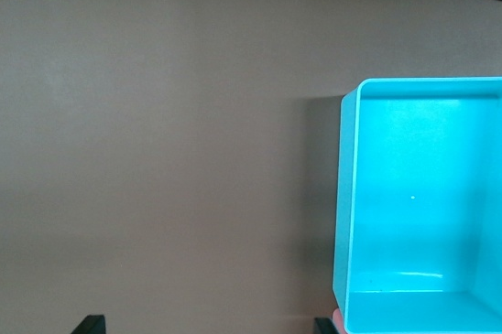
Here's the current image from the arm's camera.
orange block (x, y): no orange block in view
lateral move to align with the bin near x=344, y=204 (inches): 6.2 to the right
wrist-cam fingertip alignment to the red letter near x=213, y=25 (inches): not in this picture
